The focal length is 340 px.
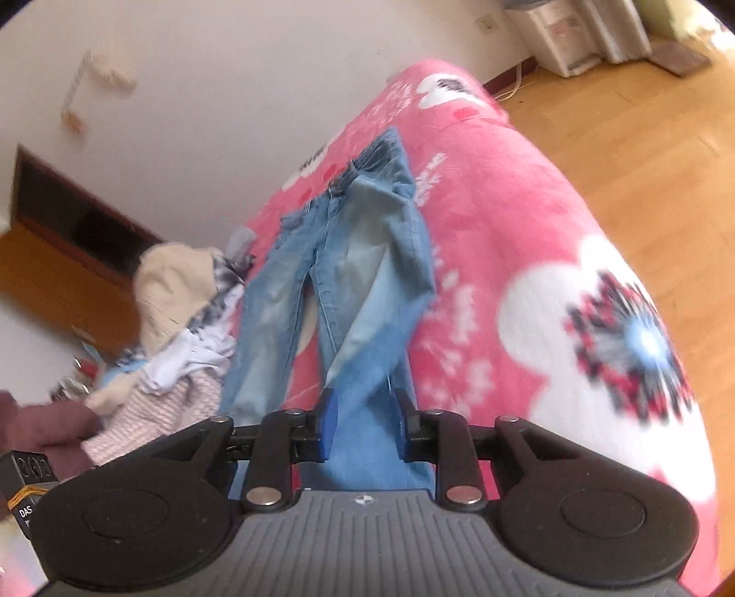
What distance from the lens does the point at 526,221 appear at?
0.30 meters

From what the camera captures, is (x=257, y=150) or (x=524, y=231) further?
(x=257, y=150)

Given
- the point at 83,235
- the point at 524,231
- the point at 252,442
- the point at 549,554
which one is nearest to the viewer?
the point at 549,554

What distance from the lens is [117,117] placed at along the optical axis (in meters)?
1.25

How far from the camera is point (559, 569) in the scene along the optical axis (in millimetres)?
33

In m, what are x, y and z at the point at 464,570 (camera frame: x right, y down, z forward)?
(0.015, 0.039, 0.038)

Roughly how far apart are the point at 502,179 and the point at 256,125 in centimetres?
154.9

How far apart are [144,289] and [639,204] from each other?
1.22m

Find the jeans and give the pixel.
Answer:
(349,257)

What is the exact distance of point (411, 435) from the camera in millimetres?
84

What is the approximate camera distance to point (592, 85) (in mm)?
869

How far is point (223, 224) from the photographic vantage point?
1913mm

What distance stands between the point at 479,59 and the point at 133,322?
2752 millimetres

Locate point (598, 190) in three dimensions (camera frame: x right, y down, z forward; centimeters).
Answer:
(64.4, -32.6, 73.4)

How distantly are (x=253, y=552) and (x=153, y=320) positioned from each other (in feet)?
2.39

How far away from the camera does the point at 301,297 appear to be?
0.51 metres

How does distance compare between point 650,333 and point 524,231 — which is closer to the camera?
point 650,333

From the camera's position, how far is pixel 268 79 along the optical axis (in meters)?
1.30
